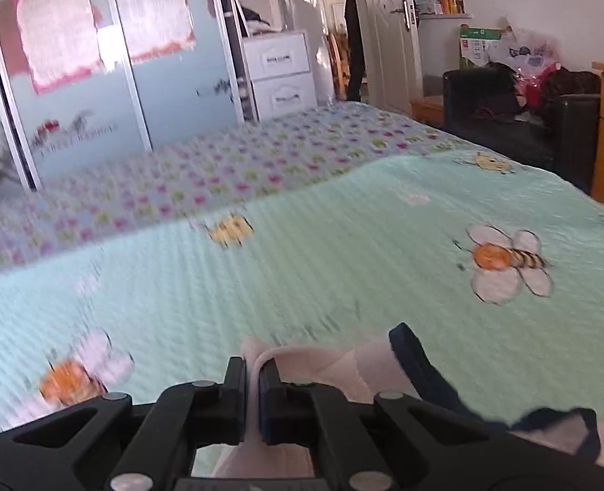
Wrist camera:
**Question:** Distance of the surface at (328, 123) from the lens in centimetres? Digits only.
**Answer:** 129

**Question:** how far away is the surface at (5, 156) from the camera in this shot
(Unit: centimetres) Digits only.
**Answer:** 182

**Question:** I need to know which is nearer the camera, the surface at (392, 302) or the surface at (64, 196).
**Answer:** surface at (392, 302)

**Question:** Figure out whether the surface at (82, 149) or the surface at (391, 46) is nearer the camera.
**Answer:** surface at (82, 149)

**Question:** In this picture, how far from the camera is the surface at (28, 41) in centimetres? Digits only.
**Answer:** 161

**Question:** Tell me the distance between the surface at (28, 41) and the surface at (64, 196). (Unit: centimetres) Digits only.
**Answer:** 133

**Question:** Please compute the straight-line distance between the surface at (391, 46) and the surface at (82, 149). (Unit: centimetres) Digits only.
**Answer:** 215

